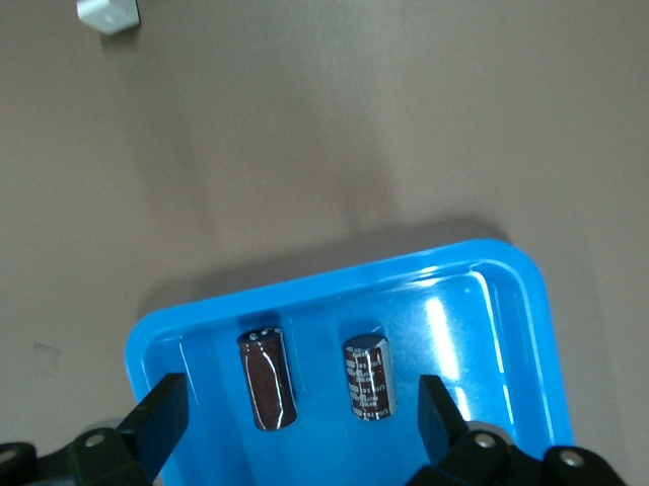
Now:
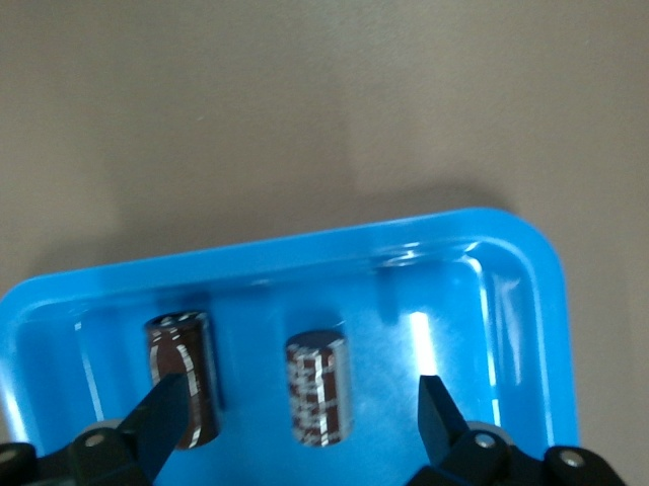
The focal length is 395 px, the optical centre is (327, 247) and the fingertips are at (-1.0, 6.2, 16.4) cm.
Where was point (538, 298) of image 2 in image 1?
[528, 302]
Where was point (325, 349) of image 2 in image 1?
[373, 349]
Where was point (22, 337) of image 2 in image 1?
[147, 357]
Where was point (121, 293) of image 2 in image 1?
[212, 320]
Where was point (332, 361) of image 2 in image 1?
[380, 357]
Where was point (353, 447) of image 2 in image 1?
[399, 420]
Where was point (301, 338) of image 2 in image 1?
[354, 341]
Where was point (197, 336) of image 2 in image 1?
[277, 345]
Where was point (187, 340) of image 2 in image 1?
[270, 349]
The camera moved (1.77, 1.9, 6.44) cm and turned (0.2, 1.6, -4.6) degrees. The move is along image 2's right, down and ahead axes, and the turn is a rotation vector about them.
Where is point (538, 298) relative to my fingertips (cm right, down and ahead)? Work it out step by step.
Same point in image 1: (528, 302)
Lens distortion: small
With the camera's turn undone = (528, 302) rotated by (-0.2, -1.6, 4.6) degrees = (509, 318)
Disparity in x = 509 - 538 = -29 px
Pixels from centre = 509 - 327 = 182 px
Depth = (focal length * move right - pixels from centre * move ahead) / disparity = (395 * 1.77 - 182 * 6.44) / (-29) = (699.15 - 1172.08) / (-29) = -472.93 / (-29) = 16.3 cm
Right of the camera = (x - centre x) * depth / focal length = (538 - 327) * 16.3 / 395 = 8.7 cm
Down from the camera = (y - centre y) * depth / focal length = (298 - 247) * 16.3 / 395 = 2.1 cm
Offset = (right, down, depth) - fingertips = (8.7, 2.1, 16.3) - (-1.0, 6.2, 16.4) = (9.7, -4.1, -0.1) cm
Is that point where the fingertips would close? no
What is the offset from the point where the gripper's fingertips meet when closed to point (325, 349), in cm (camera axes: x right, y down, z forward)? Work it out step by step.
Same point in image 1: (373, 349)
Lens distortion: small
With the camera's turn undone = (373, 349) rotated by (-0.2, -1.6, 4.6) degrees = (354, 353)
Disparity in x = 354 - 325 = 29 px
Pixels from centre = 354 - 327 = 27 px
Depth = (focal length * move right - pixels from centre * move ahead) / disparity = (395 * 1.77 - 27 * 6.44) / 29 = (699.15 - 173.88) / 29 = 525.27 / 29 = 18.1 cm
Right of the camera = (x - centre x) * depth / focal length = (325 - 327) * 18.1 / 395 = -0.1 cm
Down from the camera = (y - centre y) * depth / focal length = (349 - 247) * 18.1 / 395 = 4.7 cm
Offset = (right, down, depth) - fingertips = (-0.1, 4.7, 18.1) - (-1.0, 6.2, 16.4) = (0.9, -1.5, 1.7) cm
Is that point where the fingertips would close? no
